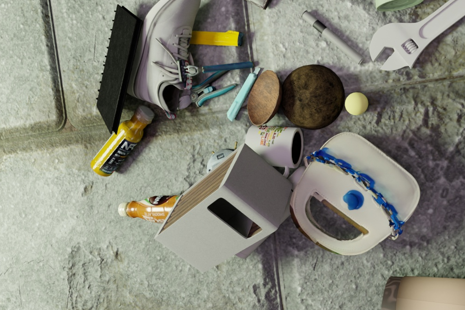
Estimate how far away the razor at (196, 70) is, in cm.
81.3
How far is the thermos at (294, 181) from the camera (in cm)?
82.0
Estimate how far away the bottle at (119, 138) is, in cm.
93.4
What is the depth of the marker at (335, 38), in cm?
76.5
